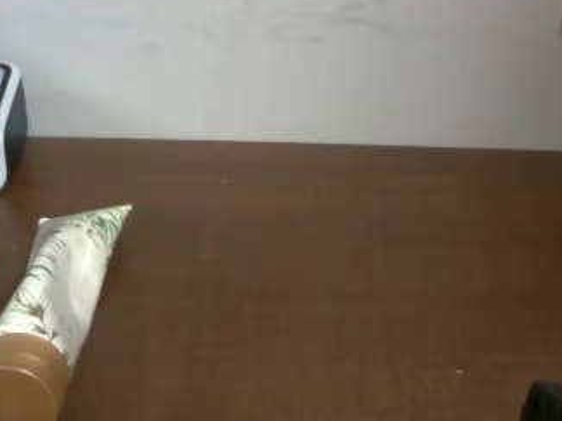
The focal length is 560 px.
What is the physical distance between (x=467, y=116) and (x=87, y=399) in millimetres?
501

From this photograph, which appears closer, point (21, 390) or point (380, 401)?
point (21, 390)

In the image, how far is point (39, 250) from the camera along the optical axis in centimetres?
34.9

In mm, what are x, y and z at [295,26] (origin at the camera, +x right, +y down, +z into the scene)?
(14, -187, 572)

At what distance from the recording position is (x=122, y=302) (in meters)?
0.38

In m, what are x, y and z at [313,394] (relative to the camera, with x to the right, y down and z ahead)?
(0.017, 0.104, 0.322)

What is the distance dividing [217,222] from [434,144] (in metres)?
0.30

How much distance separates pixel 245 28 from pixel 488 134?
0.30m

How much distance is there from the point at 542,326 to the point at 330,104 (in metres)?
0.32

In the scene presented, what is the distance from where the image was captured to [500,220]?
516 mm

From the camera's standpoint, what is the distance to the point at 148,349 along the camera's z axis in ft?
1.11

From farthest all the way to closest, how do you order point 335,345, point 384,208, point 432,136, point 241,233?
point 432,136 > point 384,208 > point 241,233 > point 335,345

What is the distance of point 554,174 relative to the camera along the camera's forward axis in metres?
0.61

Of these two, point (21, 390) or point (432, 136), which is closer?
point (21, 390)

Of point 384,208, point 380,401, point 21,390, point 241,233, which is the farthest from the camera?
point 384,208

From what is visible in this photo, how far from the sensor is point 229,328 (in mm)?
364

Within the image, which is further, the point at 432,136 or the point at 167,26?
the point at 432,136

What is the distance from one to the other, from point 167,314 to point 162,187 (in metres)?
0.18

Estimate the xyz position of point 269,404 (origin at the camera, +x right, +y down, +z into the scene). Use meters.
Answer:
(-0.007, 0.107, 0.313)

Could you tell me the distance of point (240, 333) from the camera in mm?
360

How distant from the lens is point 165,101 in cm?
60.3

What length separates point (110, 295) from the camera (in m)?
0.38

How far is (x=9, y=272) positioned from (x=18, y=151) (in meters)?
0.20
